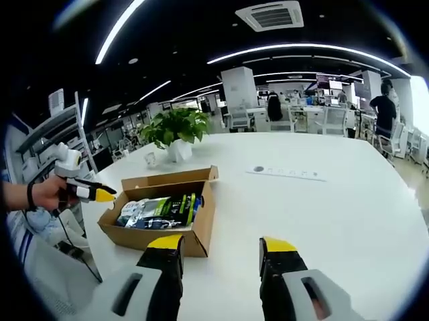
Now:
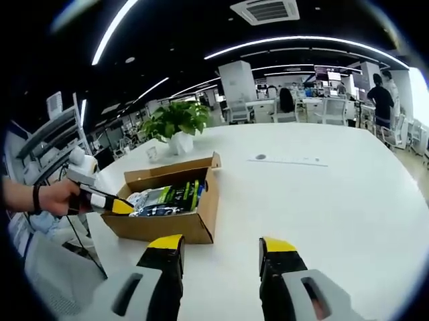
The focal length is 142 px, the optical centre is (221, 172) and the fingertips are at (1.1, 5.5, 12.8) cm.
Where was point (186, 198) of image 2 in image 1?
[182, 211]
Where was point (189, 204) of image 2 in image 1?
[185, 218]
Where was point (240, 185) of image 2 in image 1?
[237, 198]
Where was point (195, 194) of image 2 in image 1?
[191, 208]
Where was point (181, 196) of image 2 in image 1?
[178, 209]
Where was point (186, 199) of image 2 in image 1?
[182, 213]
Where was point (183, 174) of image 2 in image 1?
[180, 186]
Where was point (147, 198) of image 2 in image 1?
[144, 209]
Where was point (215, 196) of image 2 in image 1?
[211, 209]
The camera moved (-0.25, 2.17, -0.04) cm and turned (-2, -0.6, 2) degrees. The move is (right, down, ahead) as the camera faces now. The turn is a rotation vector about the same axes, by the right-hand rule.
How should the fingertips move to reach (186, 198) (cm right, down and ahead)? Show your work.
In image 1: (182, 211)
Lens distortion: small
With the camera's turn undone = (182, 211) rotated by (2, 0.6, -2) degrees = (185, 207)
Shift in y = 207 − 198 = 9 px, too small to triangulate
Depth by eye ≈ 28.8 cm
Right of the camera ≈ -7.4 cm
Down from the camera ≈ 5.5 cm
Offset = (right, down, depth) − fingertips = (-7.4, 5.5, 28.8) − (1.1, 5.5, 12.8) = (-8.5, 0.0, 16.0) cm
Between the fingers? no
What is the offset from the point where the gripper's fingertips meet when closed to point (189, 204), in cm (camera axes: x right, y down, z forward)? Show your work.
In image 1: (185, 218)
Lens distortion: too large to triangulate
Depth by eye ≈ 26.7 cm
Right of the camera ≈ -6.3 cm
Down from the camera ≈ 6.2 cm
Offset = (right, down, depth) − fingertips = (-6.3, 6.2, 26.7) − (1.1, 5.5, 12.8) = (-7.4, 0.7, 13.9) cm
Between the fingers? no
